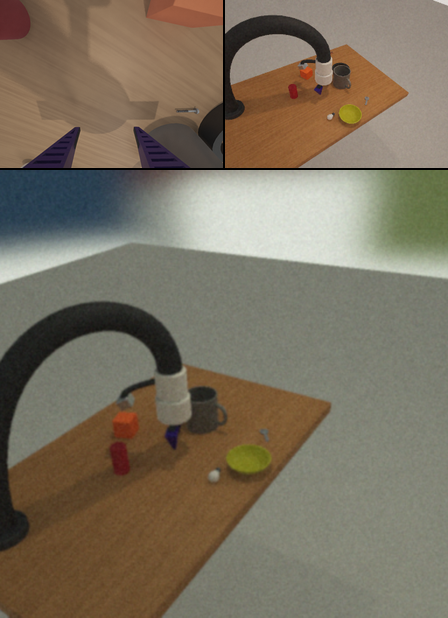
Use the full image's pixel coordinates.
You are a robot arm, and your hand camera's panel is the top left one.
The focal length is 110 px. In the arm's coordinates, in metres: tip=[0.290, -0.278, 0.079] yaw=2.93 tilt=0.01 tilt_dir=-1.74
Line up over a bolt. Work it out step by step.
Bolt: pixel (194, 110)
Where the gripper would land: (107, 117)
Error right in the image ≈ 0.108 m
Error up in the image ≈ 0.015 m
Image right, in the arm's axes = (cos(yaw), sin(yaw)) = (cos(2.93), sin(2.93)) = (-0.978, 0.210)
Image up, in the arm's axes = (-sin(yaw), cos(yaw)) = (-0.210, -0.978)
Move = error right · image right + error up · image up = 0.108 · (-0.978, 0.210) + 0.015 · (-0.210, -0.978) = (-0.109, 0.008) m
New position = tip + move = (0.290, -0.278) + (-0.109, 0.008) = (0.181, -0.270) m
Distance to move = √((-0.109)² + 0.008²) = 0.109 m
Lined up to begin with (within 0.02 m)? 0.109 ≥ 0.02, so no
